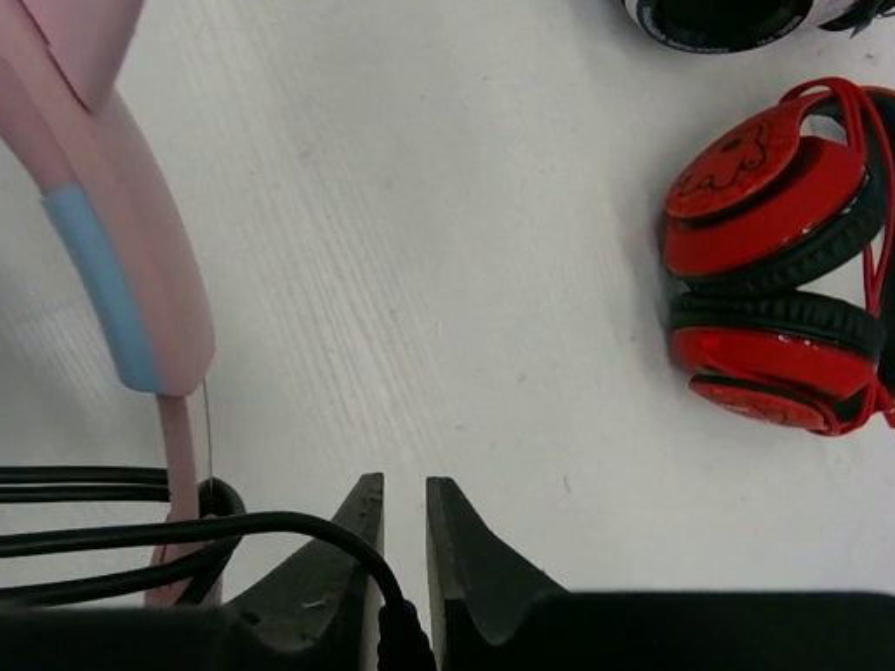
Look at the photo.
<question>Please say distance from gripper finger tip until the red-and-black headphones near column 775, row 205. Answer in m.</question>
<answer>0.208</answer>
